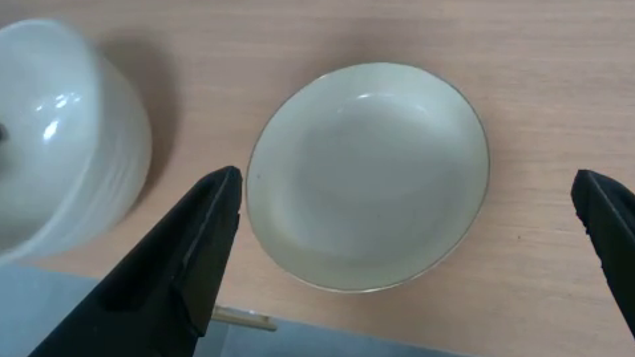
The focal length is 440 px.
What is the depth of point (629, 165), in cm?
24.1
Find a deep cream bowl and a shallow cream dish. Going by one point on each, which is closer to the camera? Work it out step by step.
Deep cream bowl: pixel (41, 133), depth: about 32.6 cm
Shallow cream dish: pixel (368, 175), depth: about 27.3 cm
Compare the depths: 27.3 < 32.6
Closer: shallow cream dish
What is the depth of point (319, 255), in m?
0.256
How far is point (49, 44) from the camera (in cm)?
30.4
